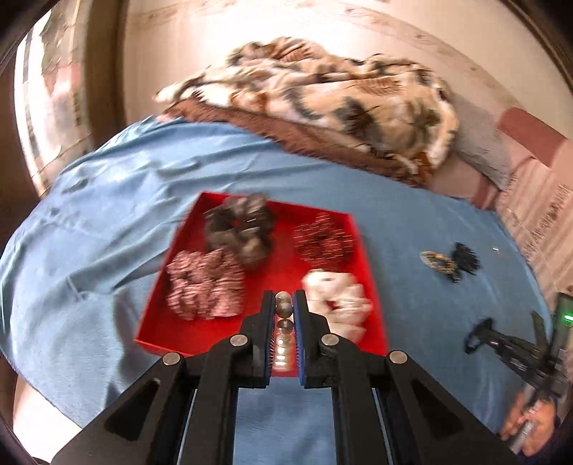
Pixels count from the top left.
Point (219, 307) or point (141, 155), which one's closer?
It's point (219, 307).

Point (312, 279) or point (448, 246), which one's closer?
It's point (312, 279).

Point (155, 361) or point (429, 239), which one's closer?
It's point (155, 361).

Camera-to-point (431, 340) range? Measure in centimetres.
I'd estimate 22.8 cm.

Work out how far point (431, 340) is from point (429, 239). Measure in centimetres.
They're about 24.1 cm apart.

